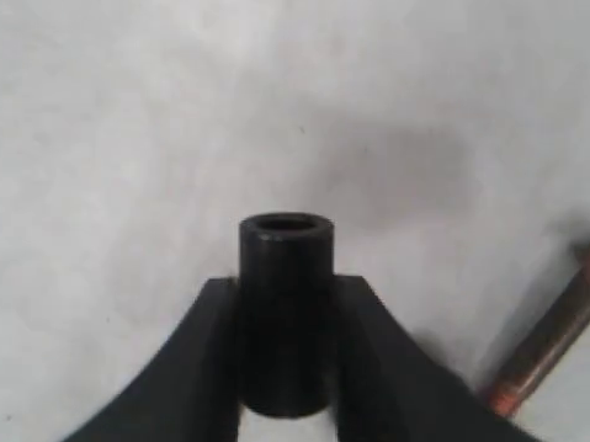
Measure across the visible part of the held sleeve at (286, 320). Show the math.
Physical size ≈ 3.8 cm
Endpoints: (286, 213), (286, 417)
Apparent size = 417 − 213 = 204 px
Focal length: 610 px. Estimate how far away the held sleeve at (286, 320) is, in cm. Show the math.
Distance = focal length × physical size / apparent size = 610 × 3.8 / 204 = 11.4 cm
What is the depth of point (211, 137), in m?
0.21
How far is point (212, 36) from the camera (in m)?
0.21
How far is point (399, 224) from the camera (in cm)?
20.7
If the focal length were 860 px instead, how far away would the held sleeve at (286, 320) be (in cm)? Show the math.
Distance = focal length × physical size / apparent size = 860 × 3.8 / 204 = 16.0 cm
